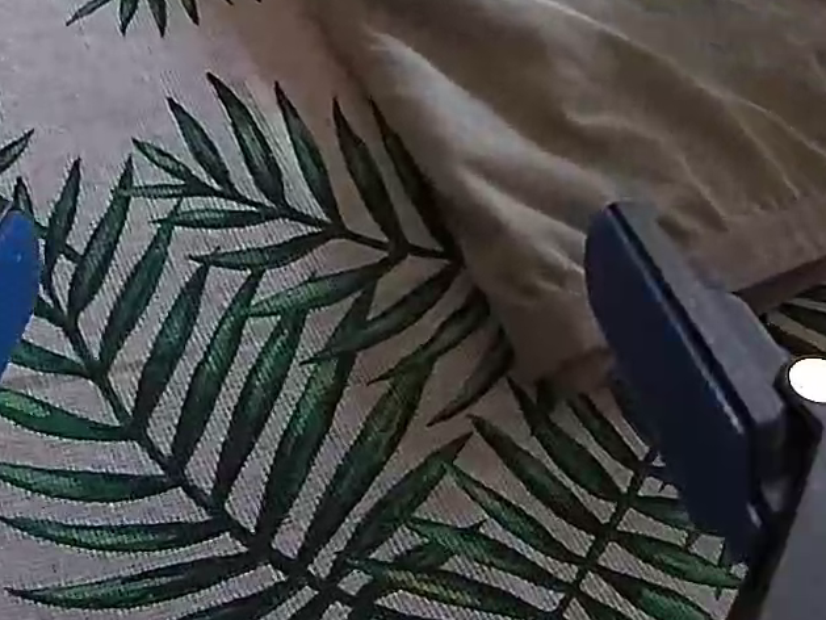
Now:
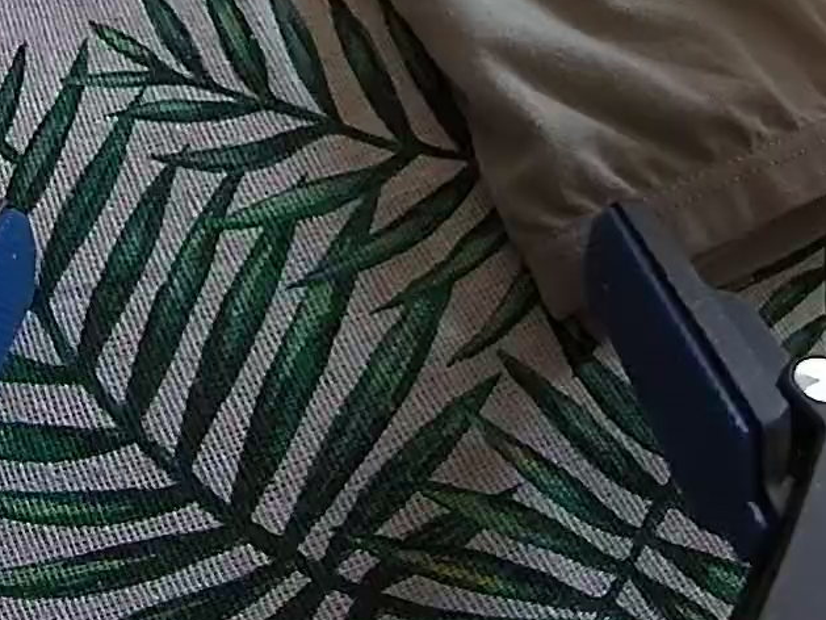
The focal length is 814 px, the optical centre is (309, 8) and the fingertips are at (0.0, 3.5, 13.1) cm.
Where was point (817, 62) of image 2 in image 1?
[749, 171]
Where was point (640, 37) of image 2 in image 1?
[594, 151]
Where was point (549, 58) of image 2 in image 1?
[515, 170]
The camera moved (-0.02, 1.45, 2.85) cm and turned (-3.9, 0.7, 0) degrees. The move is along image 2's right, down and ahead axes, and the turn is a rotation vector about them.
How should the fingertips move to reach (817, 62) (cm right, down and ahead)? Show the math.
Same point in image 1: (749, 171)
Lens distortion: too large to triangulate
Depth ≈ 13.9 cm
Right of the camera ≈ 10.1 cm
Down from the camera ≈ 1.1 cm
Offset = (right, down, depth) - fingertips = (10.1, 1.1, 13.9) - (0.0, 3.5, 13.1) = (10.1, -2.4, 0.8) cm
Between the fingers? no
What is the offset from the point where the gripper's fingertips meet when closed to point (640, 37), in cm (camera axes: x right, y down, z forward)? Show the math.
Same point in image 1: (594, 151)
Lens distortion: too large to triangulate
Depth ≈ 14.4 cm
Right of the camera ≈ 6.2 cm
Down from the camera ≈ 0.5 cm
Offset = (right, down, depth) - fingertips = (6.2, 0.5, 14.4) - (0.0, 3.5, 13.1) = (6.2, -3.0, 1.3) cm
Between the fingers? no
